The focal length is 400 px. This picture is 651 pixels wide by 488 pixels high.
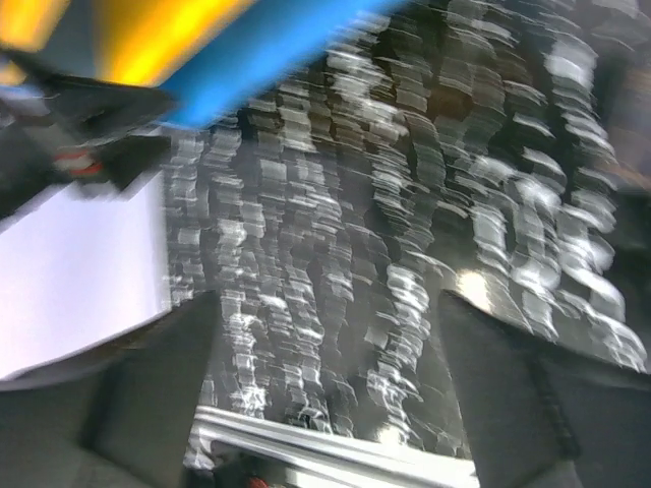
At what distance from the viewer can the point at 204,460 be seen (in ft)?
2.285

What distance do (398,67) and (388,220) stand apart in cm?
17.2

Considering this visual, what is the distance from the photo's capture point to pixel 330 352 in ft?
1.687

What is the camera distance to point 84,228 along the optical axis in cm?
74.8

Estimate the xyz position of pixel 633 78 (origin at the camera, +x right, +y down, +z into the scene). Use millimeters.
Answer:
(238, -133, 309)

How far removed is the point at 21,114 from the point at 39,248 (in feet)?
1.650

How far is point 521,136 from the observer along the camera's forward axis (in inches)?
14.27

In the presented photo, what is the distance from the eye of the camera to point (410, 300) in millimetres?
438

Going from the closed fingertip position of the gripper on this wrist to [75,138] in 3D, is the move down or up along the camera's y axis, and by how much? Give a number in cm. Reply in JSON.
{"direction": "up", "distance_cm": 9.9}

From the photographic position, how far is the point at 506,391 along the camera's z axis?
0.304 ft

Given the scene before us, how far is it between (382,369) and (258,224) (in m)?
0.284

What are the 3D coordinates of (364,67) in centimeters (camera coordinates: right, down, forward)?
(4.2, -21.7, 47.6)

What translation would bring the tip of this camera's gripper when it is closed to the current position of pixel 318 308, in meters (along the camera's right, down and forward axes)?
(-0.012, 0.060, 0.376)

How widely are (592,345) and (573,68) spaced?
0.768ft

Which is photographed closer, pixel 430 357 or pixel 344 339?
pixel 430 357

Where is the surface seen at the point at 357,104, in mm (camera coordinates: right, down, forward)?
(34, -175, 483)

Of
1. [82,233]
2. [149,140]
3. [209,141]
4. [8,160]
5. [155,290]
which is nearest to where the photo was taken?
[8,160]

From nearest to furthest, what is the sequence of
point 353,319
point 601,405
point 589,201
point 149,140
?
1. point 601,405
2. point 589,201
3. point 149,140
4. point 353,319

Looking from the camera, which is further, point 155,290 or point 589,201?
point 155,290

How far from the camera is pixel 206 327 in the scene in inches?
5.44

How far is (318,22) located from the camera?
505 mm

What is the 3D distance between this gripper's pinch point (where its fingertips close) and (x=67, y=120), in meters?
0.247

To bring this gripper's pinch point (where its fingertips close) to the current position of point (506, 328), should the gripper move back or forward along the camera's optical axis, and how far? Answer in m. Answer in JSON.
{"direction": "back", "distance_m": 0.046}

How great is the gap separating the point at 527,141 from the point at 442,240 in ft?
0.396

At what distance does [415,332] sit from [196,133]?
1.739 feet

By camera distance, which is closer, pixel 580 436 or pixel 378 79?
pixel 580 436

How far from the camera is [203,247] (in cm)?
70.2
